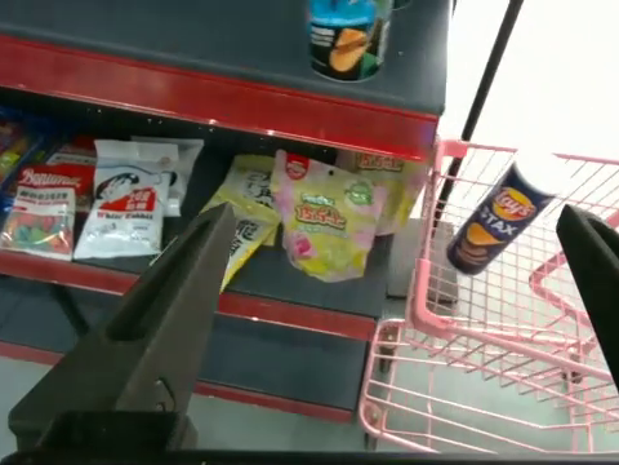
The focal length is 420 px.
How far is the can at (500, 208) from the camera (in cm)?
52.3
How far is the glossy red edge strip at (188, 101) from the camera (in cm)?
34.1
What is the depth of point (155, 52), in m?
0.341
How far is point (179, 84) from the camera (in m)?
0.344
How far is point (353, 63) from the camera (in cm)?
32.8
